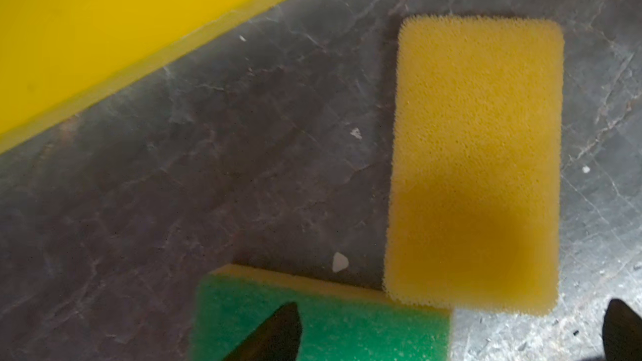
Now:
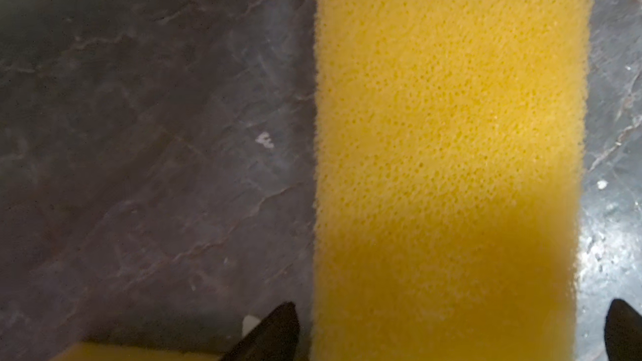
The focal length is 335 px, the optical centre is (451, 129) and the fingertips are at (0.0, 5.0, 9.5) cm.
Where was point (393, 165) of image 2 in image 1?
[439, 141]
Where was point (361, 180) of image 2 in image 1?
[420, 149]
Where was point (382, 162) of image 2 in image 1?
[433, 139]
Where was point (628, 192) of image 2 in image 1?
[607, 176]
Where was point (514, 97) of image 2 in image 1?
[515, 100]
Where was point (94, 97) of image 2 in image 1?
[256, 105]
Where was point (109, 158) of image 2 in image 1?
[260, 143]
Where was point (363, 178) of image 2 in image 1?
[421, 148]
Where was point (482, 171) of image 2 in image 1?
[494, 146]
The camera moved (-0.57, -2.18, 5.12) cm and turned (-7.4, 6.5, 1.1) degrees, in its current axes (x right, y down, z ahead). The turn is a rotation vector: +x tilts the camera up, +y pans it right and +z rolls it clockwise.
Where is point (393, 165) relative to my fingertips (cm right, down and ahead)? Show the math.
Same point in image 1: (439, 141)
Lens distortion: small
Without the rotation = (439, 141) rotated by (7.4, -6.5, -1.1) degrees = (400, 98)
Parallax in y = 98 - 165 = -67 px
Pixels from centre = 98 - 129 = -31 px
Depth = (focal length × move down - pixels from centre × move ahead) / parallax = (335 × (-2.18) - (-31) × 5.12) / (-67) = (-730.3 - (-158.72)) / (-67) = -571.58 / (-67) = 8.5 cm
Right of the camera = (x - centre x) × depth / focal length = (393 - 451) × 8.5 / 335 = -1.5 cm
Down from the camera = (y - centre y) × depth / focal length = (165 - 129) × 8.5 / 335 = 0.9 cm
From the fingertips = (right, down, depth) - fingertips = (-1.5, 0.9, 8.5) - (0.0, 5.0, 9.5) = (-1.5, -4.1, -1.0) cm
Is that point where the fingertips would close? no
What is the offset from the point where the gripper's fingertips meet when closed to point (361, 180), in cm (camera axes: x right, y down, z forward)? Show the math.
Same point in image 1: (420, 149)
Lens distortion: small
Without the rotation = (420, 149) rotated by (7.4, -6.5, -1.1) degrees = (381, 107)
Parallax in y = 107 - 180 = -73 px
Pixels from centre = 107 - 129 = -22 px
Depth = (focal length × move down - pixels from centre × move ahead) / parallax = (335 × (-2.18) - (-22) × 5.12) / (-73) = (-730.3 - (-112.64)) / (-73) = -617.66 / (-73) = 8.5 cm
Right of the camera = (x - centre x) × depth / focal length = (361 - 451) × 8.5 / 335 = -2.3 cm
Down from the camera = (y - centre y) × depth / focal length = (180 - 129) × 8.5 / 335 = 1.3 cm
From the fingertips = (right, down, depth) - fingertips = (-2.3, 1.3, 8.5) - (0.0, 5.0, 9.5) = (-2.3, -3.7, -1.0) cm
Is that point where the fingertips would close? no
